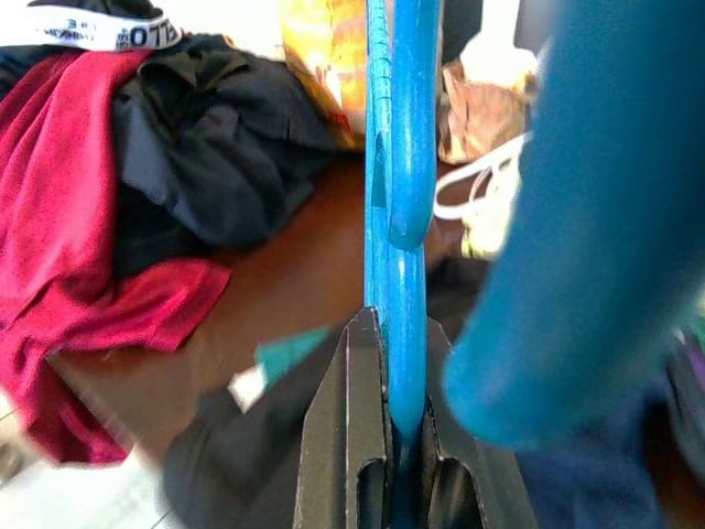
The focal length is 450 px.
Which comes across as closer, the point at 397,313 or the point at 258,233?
the point at 397,313

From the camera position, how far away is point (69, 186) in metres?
0.397

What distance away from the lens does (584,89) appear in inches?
1.27

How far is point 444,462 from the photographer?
6.2 centimetres

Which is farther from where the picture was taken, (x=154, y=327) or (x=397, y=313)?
(x=154, y=327)

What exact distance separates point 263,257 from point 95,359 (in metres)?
0.181

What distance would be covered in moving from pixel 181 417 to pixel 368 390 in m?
0.300

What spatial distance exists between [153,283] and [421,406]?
39.0 centimetres

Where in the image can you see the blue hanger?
[399,277]

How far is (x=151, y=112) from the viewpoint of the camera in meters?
0.434

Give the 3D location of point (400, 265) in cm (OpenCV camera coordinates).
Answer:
(0.8, 0.2, 6.9)

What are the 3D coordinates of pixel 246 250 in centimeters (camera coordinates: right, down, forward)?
(-11.4, -0.4, 48.1)

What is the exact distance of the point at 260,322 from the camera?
0.396 meters

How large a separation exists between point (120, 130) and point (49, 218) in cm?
10.3

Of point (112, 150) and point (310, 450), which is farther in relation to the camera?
point (112, 150)

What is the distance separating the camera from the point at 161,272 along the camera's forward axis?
420 millimetres

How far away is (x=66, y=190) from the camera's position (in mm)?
397

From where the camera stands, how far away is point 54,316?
14.55 inches
